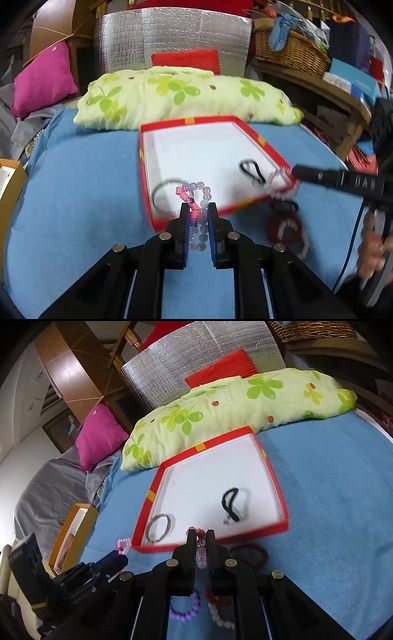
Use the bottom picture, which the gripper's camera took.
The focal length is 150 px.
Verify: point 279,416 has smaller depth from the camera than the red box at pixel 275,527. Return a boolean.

False

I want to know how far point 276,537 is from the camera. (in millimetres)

171mm.

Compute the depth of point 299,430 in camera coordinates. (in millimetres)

273mm.

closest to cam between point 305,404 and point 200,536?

Point 200,536.

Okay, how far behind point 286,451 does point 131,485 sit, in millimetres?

264mm.

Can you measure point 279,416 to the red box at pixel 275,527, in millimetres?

276mm.

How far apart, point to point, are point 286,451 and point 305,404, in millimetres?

153mm.

